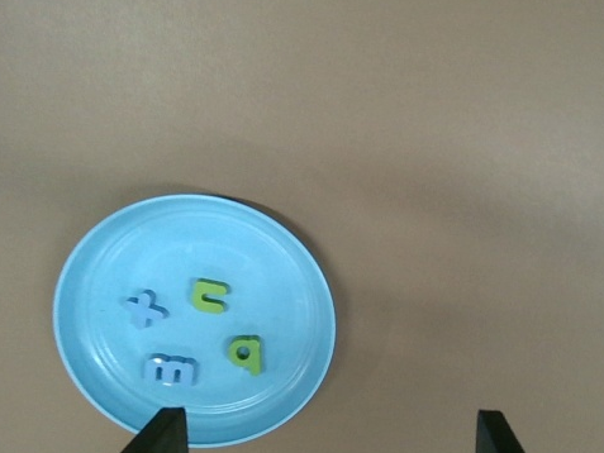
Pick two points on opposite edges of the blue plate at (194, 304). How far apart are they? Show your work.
Actual size ≈ 19.7 cm
Edge pixels: (58, 284), (332, 354)
Size in pixels = √((332 - 58)² + (354 - 284)²) = 283 px
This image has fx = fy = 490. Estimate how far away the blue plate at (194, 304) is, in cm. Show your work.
Distance = focal length × actual size / size in pixels = 490 × 19.7 / 283 = 34.1 cm
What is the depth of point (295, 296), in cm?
37.7
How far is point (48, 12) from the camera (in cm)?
31.3
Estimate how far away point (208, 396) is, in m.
0.392
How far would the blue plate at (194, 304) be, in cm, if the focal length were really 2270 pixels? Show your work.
Distance = focal length × actual size / size in pixels = 2270 × 19.7 / 283 = 158.0 cm
